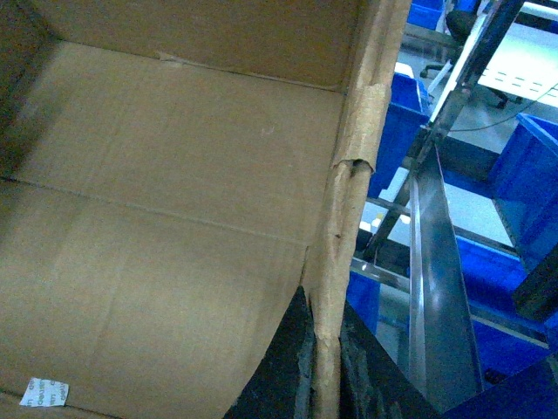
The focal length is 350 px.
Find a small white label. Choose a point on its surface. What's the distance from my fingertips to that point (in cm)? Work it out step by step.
Where the fingertips would meet: pixel (315, 296), depth ≈ 10.1 cm
Small white label: pixel (43, 389), depth ≈ 23.6 cm
Forward = object depth - fingertip depth = 23.6 - 10.1 = 13.5 cm
Right of the fingertips ≈ -17.1 cm
Down from the fingertips ≈ 9.4 cm
Total distance = sqrt(forward^2 + right^2 + down^2) = sqrt(13.5^2 + (-17.1)^2 + 9.4^2) = 23.7 cm
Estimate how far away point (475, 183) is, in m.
0.900
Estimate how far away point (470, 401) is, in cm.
28.9
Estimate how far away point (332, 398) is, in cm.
7.0
